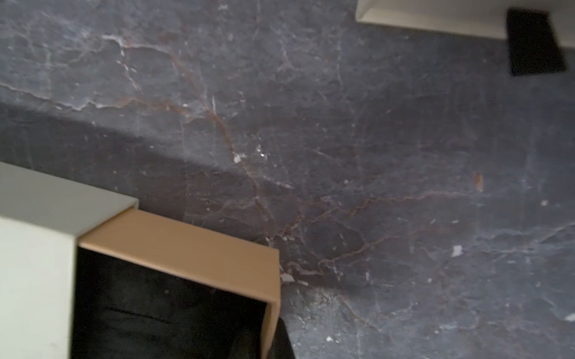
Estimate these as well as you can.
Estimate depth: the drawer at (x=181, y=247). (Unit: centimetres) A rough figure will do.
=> 9 centimetres
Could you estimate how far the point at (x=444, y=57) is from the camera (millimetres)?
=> 98 millimetres
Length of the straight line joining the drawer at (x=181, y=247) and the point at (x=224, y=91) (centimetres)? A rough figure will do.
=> 5 centimetres
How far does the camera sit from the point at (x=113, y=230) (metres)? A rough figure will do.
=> 0.08 metres
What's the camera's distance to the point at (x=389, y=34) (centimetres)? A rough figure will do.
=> 10 centimetres
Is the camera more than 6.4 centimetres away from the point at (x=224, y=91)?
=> Yes
